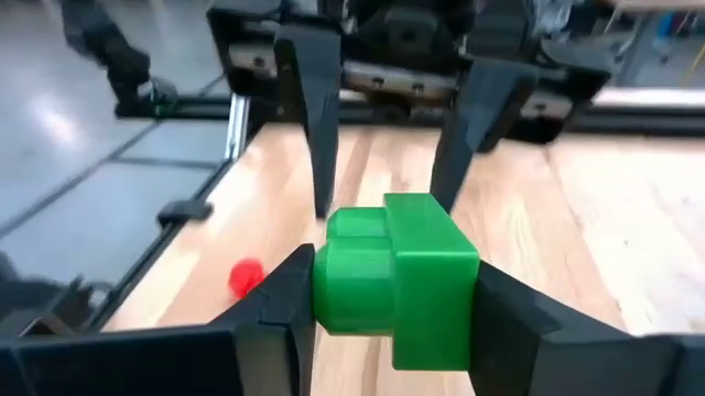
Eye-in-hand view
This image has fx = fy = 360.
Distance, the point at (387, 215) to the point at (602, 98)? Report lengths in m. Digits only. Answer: 0.646
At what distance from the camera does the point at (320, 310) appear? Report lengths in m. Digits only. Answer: 0.086
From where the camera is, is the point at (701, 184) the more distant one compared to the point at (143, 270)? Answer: yep
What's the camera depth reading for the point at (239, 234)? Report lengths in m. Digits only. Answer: 0.379
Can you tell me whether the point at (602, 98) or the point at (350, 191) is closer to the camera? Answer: point at (350, 191)
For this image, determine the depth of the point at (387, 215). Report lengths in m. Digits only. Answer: 0.108
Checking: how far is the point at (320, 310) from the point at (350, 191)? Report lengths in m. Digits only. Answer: 0.347
